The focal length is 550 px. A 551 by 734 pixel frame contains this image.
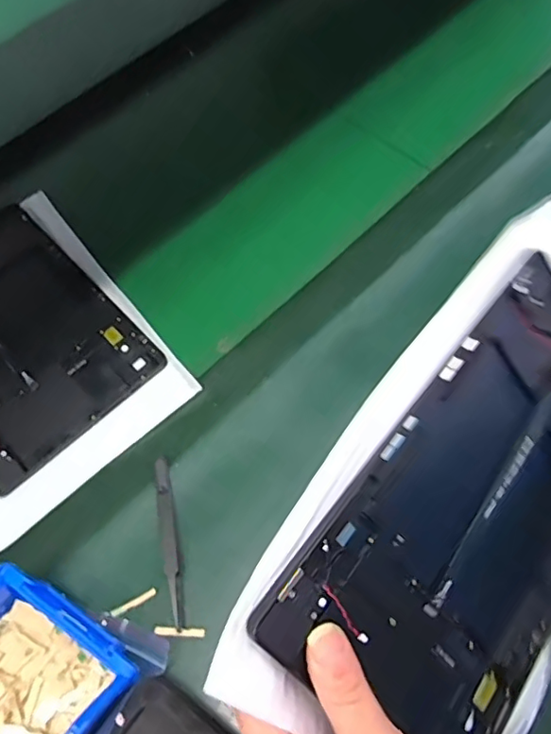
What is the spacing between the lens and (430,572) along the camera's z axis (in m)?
0.247

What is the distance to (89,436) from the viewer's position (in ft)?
1.386

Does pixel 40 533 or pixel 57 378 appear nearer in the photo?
pixel 40 533

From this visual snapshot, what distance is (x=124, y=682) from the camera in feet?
1.002

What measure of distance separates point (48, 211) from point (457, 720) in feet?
1.681

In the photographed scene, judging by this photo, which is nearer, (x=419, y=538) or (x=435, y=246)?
(x=419, y=538)

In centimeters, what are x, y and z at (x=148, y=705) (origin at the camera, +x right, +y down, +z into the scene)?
(-7.3, 19.6, 31.8)

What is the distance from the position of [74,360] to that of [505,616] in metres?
0.358

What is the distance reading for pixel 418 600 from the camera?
0.796 ft

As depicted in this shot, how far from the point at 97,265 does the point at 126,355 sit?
0.312ft

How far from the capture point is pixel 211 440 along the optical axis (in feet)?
1.312

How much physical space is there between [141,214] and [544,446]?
1.952ft

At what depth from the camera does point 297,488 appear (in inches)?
15.38

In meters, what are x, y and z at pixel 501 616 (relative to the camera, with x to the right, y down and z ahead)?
(0.116, 0.128, 0.274)

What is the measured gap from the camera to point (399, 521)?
24.2 centimetres

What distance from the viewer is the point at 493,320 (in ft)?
0.909

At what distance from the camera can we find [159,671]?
1.066 ft

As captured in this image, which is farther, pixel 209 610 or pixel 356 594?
pixel 209 610

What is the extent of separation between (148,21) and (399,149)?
0.625m

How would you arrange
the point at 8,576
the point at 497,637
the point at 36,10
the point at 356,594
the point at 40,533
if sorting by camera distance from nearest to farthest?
the point at 356,594, the point at 497,637, the point at 8,576, the point at 40,533, the point at 36,10

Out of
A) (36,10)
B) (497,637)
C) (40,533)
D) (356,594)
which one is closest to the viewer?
(356,594)

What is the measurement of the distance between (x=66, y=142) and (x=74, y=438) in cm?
43.0

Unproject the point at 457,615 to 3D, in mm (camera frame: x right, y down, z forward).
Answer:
(87, 119, 256)
